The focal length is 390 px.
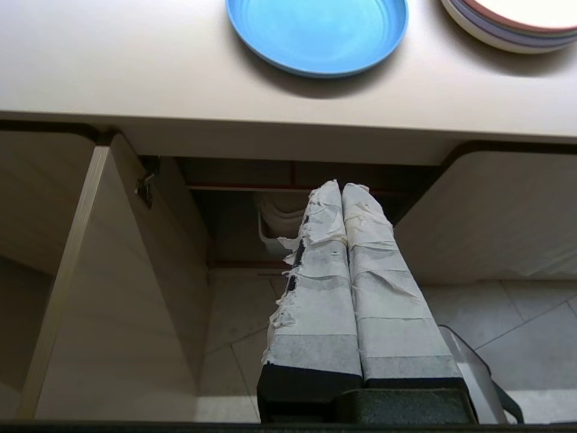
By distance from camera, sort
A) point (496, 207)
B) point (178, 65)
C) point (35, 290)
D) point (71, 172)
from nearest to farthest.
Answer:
point (178, 65) < point (71, 172) < point (496, 207) < point (35, 290)

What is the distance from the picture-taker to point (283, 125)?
1.302 ft

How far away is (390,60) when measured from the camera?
0.427m

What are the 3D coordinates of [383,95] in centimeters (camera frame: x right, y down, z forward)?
(10.2, -12.9, 41.0)

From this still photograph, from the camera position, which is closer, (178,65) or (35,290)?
(178,65)

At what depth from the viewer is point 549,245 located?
0.813 m

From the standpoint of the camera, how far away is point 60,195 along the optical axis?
0.562 metres

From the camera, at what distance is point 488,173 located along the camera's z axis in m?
0.494

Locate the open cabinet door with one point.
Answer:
(104,289)

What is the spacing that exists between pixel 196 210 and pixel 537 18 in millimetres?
731

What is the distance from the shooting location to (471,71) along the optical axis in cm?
42.9

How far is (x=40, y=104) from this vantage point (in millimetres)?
383

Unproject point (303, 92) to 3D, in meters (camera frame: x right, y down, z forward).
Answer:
(0.016, -0.128, 0.406)

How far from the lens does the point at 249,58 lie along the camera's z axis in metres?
0.417

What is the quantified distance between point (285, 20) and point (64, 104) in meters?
0.244

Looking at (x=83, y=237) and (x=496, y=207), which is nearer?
(x=83, y=237)

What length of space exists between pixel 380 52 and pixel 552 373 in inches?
50.93

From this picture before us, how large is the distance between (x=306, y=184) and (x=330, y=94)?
1.421 feet
